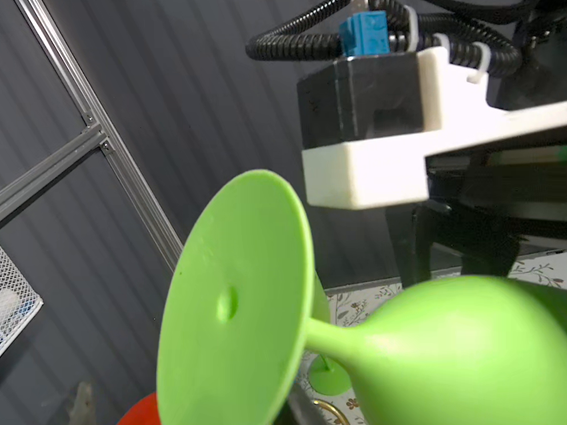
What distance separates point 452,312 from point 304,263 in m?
0.064

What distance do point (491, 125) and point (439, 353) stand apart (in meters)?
0.067

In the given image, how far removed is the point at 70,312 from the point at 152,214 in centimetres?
28.6

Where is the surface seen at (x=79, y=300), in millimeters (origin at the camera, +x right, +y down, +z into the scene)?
(-341, 142, 596)

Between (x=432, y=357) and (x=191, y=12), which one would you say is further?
(x=191, y=12)

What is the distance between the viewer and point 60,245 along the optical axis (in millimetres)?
582

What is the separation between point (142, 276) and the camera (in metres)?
0.765

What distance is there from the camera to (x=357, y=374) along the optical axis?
118 millimetres

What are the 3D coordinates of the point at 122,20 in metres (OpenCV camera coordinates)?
(-0.284, -0.321, 0.619)

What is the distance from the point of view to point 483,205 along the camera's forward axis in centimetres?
17.4

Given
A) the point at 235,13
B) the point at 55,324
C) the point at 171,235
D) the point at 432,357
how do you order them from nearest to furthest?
1. the point at 432,357
2. the point at 55,324
3. the point at 235,13
4. the point at 171,235

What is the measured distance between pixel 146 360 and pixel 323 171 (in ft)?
2.329

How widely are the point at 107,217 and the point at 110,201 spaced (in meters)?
0.037

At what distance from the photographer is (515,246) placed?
21.9 cm

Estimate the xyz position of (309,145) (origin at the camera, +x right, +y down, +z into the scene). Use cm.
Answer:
(0.8, -2.2, 13.8)

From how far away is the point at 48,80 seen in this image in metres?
0.631

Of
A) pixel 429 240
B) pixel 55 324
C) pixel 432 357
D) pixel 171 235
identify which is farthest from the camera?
pixel 171 235

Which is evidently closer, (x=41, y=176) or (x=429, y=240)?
(x=429, y=240)

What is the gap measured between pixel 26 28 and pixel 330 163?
0.747 metres

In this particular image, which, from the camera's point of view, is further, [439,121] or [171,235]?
[171,235]

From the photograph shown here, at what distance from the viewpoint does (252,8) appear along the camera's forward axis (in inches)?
23.45

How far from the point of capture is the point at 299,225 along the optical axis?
0.090 meters

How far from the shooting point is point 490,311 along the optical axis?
13.5cm
